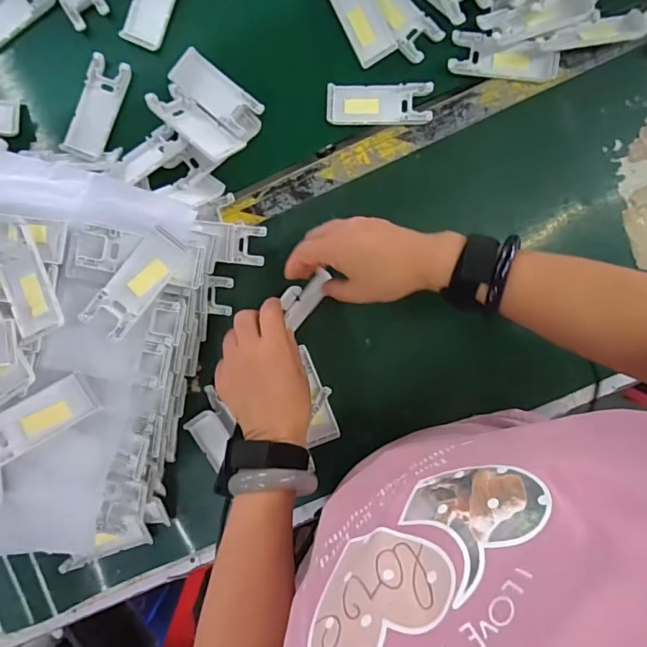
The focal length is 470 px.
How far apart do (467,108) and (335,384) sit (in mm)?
319

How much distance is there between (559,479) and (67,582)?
0.589m

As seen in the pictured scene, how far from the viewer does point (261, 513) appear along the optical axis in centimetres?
35.3

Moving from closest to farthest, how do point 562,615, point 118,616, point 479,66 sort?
point 562,615 < point 479,66 < point 118,616

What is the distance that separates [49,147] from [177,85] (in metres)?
0.156

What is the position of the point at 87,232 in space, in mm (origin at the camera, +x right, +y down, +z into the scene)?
(-206, -79, 407)

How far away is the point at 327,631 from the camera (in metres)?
0.216

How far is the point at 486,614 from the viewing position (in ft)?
0.623

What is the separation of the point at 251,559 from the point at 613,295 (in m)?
0.317

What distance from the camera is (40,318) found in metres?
0.399

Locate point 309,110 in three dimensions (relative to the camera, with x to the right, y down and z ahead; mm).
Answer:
(-15, -227, 496)

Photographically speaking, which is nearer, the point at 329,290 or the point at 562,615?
the point at 562,615

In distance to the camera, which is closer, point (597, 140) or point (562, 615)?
point (562, 615)

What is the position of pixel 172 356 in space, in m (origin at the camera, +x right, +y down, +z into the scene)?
(-0.138, 0.030, 0.427)

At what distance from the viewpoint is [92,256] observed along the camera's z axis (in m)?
0.409

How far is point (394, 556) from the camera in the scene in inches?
9.06

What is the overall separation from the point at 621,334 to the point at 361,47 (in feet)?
1.208

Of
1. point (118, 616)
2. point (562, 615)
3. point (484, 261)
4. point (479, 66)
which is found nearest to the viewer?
point (562, 615)

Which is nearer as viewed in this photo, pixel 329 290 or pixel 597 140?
pixel 329 290

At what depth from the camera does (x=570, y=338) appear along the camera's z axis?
0.345m

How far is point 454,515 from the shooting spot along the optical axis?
0.227m

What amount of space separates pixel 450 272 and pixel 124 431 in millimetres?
314

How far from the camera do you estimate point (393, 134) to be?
1.605 feet
